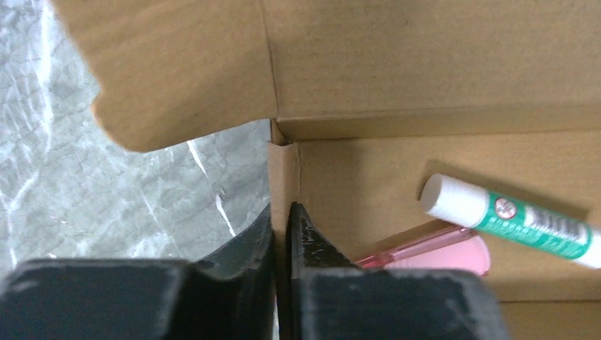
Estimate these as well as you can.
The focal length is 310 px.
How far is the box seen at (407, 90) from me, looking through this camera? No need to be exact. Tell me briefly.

The scene depth at the box is 10 centimeters.

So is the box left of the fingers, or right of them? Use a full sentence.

Compared with the jaws, the box is off to the right.

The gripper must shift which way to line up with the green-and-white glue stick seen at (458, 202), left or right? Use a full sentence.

To grasp the green-and-white glue stick, the jaws have to slide right.

